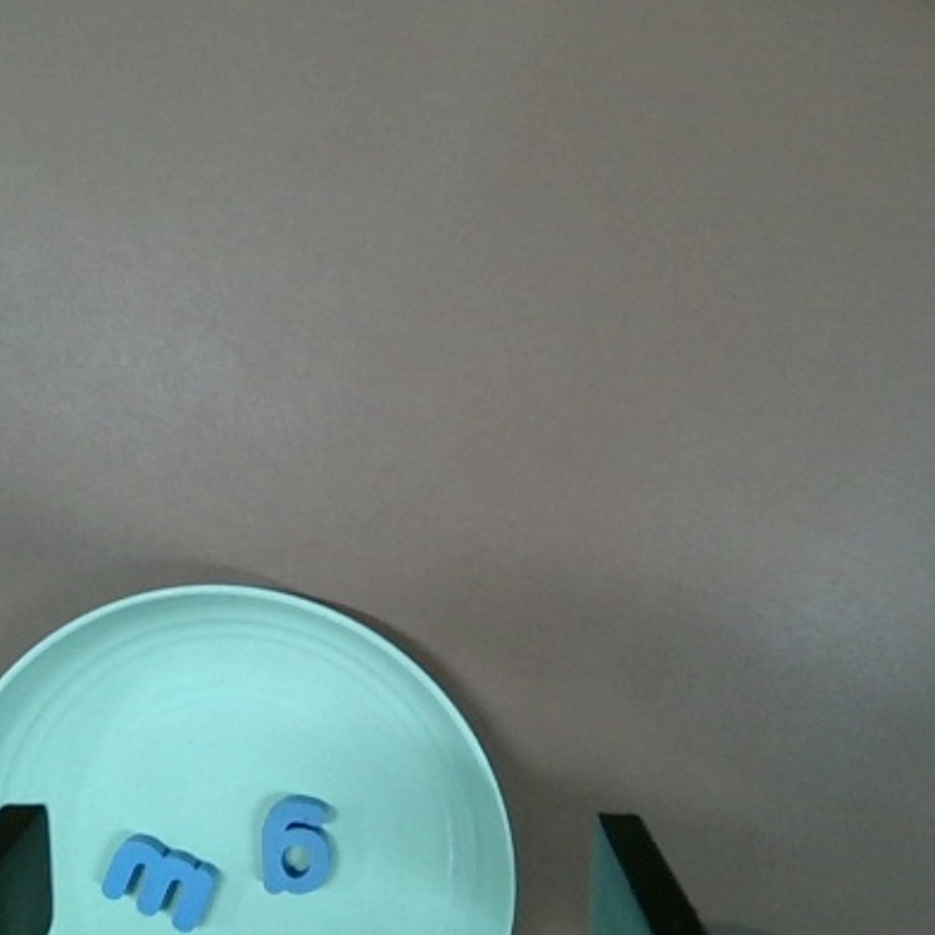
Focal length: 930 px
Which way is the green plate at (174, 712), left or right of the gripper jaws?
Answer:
left
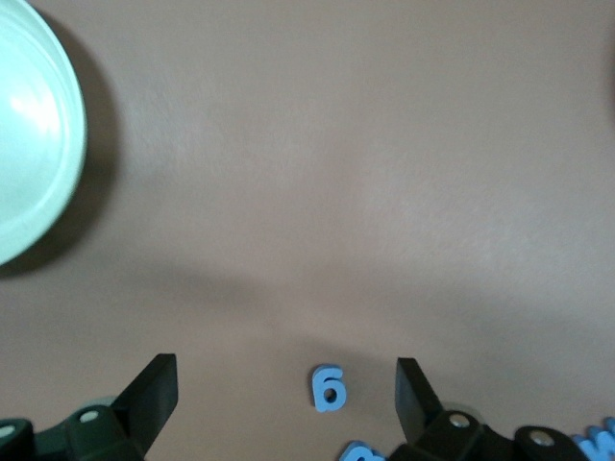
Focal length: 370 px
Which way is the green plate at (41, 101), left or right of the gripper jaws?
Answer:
left
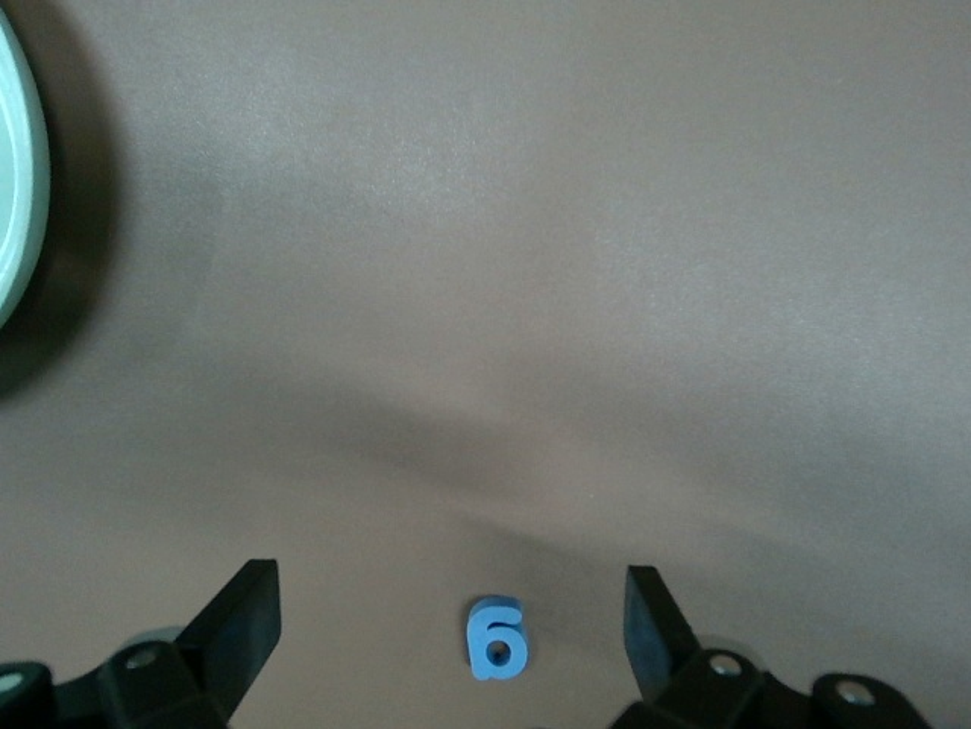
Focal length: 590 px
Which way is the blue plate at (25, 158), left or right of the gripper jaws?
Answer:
left
